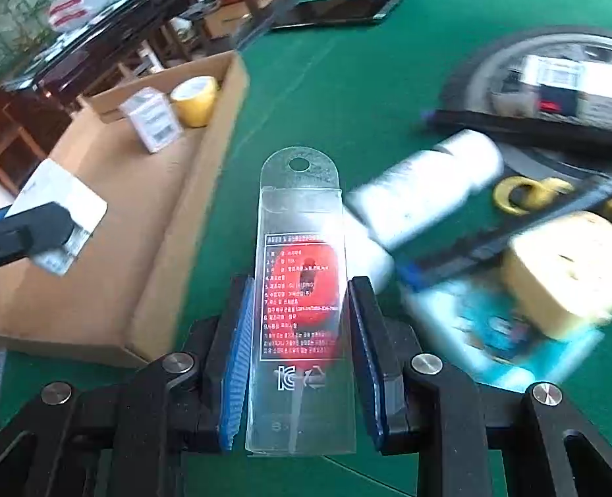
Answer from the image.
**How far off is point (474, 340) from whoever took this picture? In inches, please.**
5.8

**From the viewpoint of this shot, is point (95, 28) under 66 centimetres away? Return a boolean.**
false

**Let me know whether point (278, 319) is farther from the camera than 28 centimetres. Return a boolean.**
false

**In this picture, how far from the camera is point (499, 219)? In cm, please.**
20.0

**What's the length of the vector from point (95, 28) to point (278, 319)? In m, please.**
1.729

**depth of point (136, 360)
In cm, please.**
19.8

